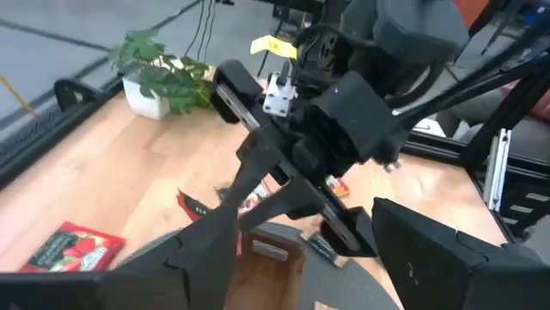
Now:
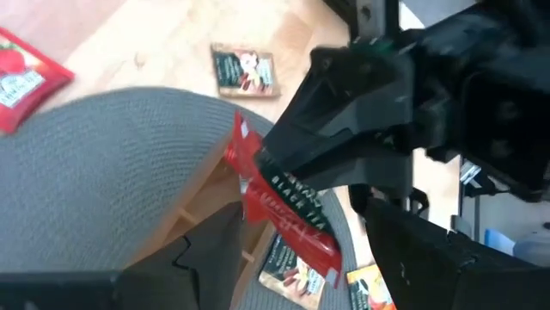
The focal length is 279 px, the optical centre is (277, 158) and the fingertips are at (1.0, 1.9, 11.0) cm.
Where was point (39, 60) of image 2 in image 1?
[103, 238]
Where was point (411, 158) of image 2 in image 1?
[314, 179]
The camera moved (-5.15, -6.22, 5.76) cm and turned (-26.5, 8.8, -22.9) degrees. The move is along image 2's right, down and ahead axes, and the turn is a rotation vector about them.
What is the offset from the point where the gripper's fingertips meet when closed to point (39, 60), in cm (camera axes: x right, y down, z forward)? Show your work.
In image 1: (103, 238)
Lens distortion: small
Corrected for the turn = (103, 238) rotated by (26.5, -8.8, 22.9) degrees = (36, 15)
Disparity in y = 15 - 60 = -45 px
Pixels from centre = 15 - 158 = -143 px
Depth = (focal length * move down - pixels from centre * move ahead) / disparity = (279 * (-6.22) - (-143) * 5.76) / (-45) = (-1735.38 - (-823.68)) / (-45) = -911.7 / (-45) = 20.3 cm
Right of the camera: about -17.5 cm
Down from the camera: about -7.2 cm
Offset = (right, down, depth) - fingertips = (-17.5, -7.2, 20.3) - (1.0, 1.9, 11.0) = (-18.5, -9.1, 9.3) cm
If I closed now, would that point be between the fingertips? no
